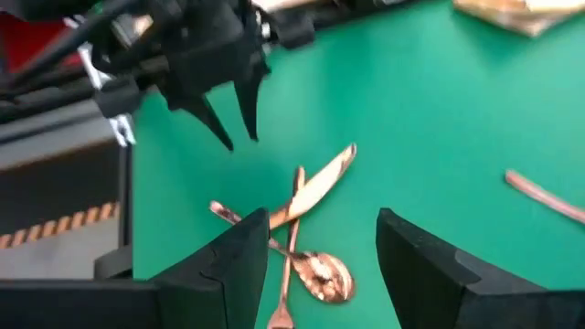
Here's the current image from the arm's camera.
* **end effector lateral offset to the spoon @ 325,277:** right: 1.6 cm
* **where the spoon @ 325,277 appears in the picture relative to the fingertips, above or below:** below
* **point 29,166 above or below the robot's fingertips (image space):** above
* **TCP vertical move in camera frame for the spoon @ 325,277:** down
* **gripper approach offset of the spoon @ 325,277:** 10.1 cm
